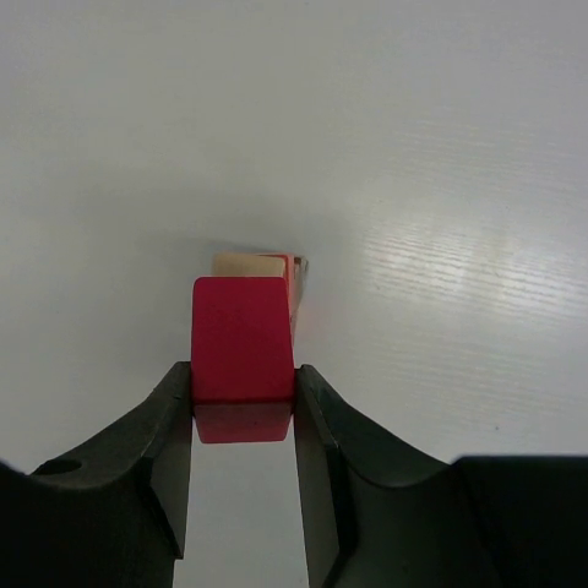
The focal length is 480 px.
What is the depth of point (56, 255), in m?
0.378
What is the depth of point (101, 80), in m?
0.358
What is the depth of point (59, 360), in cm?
38.6
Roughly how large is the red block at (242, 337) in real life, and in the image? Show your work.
Actual span ≈ 5.5 cm
Endpoints: (242, 278), (242, 441)
Apparent span = 441 - 278 = 163 px
